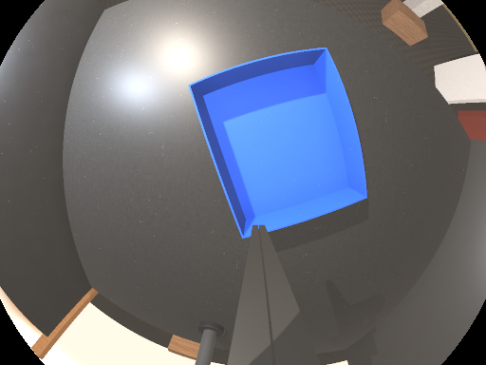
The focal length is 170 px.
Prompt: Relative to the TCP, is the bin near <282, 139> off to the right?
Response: yes

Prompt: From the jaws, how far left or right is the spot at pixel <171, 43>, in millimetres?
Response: left: 147 mm

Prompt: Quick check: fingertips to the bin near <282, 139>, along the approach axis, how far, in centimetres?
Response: 17 cm

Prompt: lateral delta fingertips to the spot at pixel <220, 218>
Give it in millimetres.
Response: left: 50 mm

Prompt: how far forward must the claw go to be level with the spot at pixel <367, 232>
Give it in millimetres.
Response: 118 mm

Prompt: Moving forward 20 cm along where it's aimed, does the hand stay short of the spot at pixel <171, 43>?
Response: yes

